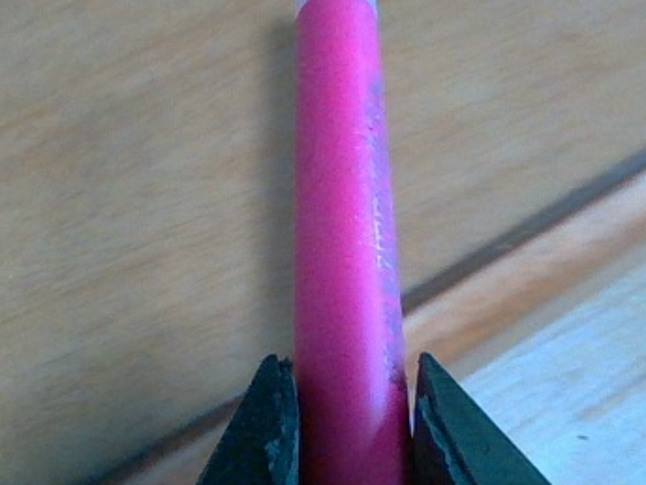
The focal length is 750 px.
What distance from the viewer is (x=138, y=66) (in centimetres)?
19.1

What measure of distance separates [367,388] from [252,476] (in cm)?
2.5

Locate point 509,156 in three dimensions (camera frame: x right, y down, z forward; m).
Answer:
(0.042, -0.019, 0.173)

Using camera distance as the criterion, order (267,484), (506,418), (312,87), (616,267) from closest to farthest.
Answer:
(267,484) → (312,87) → (616,267) → (506,418)

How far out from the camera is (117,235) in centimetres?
16.0

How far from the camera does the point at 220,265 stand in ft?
0.510

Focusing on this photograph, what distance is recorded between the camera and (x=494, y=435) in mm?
83

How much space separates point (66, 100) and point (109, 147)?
0.072ft

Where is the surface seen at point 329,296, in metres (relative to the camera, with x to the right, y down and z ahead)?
(0.001, 0.007, 0.104)

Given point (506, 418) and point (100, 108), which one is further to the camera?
point (506, 418)

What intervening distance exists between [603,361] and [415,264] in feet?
0.824

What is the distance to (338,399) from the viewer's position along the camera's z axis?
0.095 metres

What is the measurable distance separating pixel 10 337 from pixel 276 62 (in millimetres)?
94

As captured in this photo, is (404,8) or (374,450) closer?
(374,450)

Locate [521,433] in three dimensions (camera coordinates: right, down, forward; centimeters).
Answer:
(9.1, 8.8, 35.1)

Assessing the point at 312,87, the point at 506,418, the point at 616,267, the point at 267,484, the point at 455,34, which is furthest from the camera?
the point at 506,418

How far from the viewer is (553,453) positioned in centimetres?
34.5

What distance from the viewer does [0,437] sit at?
5.31 inches

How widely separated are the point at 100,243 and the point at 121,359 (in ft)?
0.095

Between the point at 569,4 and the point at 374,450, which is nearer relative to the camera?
the point at 374,450

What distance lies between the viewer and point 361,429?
0.092 meters

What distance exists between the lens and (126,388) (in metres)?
0.140
